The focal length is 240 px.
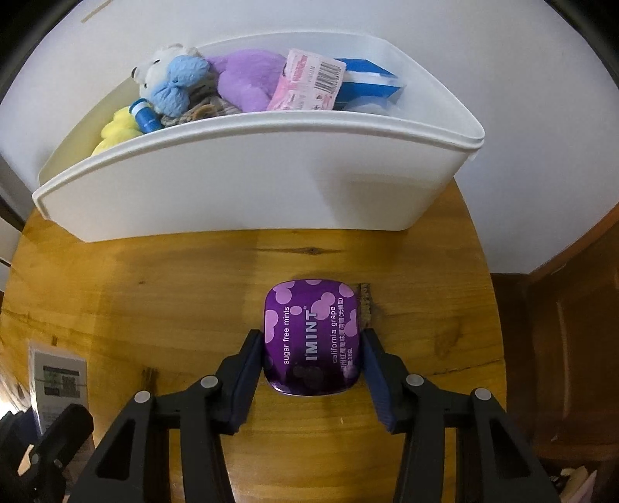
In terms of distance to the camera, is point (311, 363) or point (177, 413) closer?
point (177, 413)

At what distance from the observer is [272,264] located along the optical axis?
0.541 feet

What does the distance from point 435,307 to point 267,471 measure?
15.9 cm

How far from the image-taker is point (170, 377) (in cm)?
12.9

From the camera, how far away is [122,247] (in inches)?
6.61

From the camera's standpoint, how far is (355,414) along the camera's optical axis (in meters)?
0.123

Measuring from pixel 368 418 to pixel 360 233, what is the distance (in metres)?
0.130

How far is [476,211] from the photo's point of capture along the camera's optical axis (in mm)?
520

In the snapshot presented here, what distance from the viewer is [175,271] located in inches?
6.32

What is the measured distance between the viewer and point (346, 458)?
110 millimetres

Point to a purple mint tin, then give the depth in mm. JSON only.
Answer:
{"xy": [313, 341], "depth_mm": 101}

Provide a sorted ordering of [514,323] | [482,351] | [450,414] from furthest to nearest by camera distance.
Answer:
[514,323], [482,351], [450,414]

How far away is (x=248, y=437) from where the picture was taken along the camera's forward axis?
115 mm

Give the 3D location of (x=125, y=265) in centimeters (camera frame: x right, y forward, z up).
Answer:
(-16.2, 16.1, 0.2)

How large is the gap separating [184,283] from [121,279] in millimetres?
69

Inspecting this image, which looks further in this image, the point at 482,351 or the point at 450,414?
the point at 482,351

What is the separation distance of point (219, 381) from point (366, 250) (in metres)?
0.134

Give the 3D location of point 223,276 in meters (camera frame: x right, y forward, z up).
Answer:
(-0.062, 0.161, -0.006)
